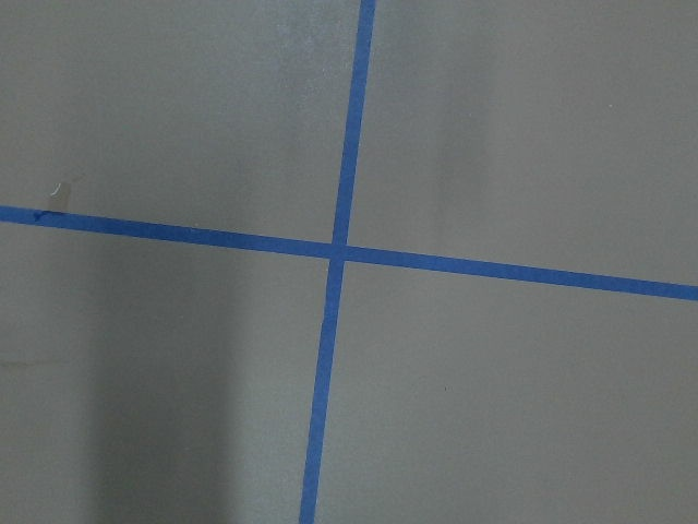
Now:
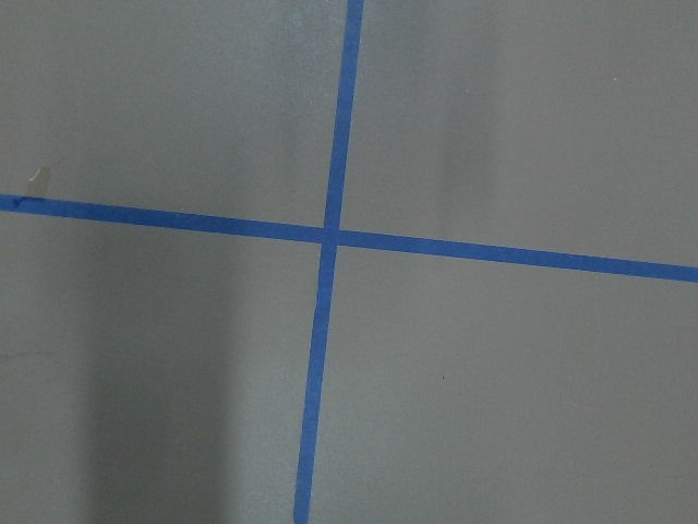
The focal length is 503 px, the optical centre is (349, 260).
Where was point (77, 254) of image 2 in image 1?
[95, 267]
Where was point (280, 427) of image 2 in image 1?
[287, 436]
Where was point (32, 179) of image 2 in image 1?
[53, 194]
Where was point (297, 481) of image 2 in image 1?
[303, 489]
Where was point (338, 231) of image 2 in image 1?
[346, 247]
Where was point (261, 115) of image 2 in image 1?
[273, 135]
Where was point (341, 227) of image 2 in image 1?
[349, 243]
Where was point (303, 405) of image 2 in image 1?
[310, 415]
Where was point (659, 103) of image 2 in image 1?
[652, 128]
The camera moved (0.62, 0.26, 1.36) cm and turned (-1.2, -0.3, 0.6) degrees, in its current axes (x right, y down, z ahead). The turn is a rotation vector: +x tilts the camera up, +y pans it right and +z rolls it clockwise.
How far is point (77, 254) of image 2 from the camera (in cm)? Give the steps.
In image 1: (95, 267)
Lens distortion: small
Without the rotation = (95, 267) rotated by (1.2, 0.3, -0.6) degrees = (98, 259)
Shift in x = 98 − 77 = 21 px
Pixels from centre = 98 − 349 = -251 px
Depth = (focal length × move right − pixels from centre × move ahead) / shift = (503 × 0.62 − (-251) × 1.36) / 21 = (311.86 − (-341.36)) / 21 = 653.22 / 21 = 31.1 cm
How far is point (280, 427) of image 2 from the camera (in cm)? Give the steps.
In image 1: (287, 436)
Lens distortion: small
Without the rotation = (287, 436) rotated by (1.2, 0.3, -0.6) degrees = (292, 425)
Shift in x = 292 − 280 = 12 px
Pixels from centre = 292 − 349 = -57 px
Depth = (focal length × move right − pixels from centre × move ahead) / shift = (503 × 0.62 − (-57) × 1.36) / 12 = (311.86 − (-77.52)) / 12 = 389.38 / 12 = 32.4 cm
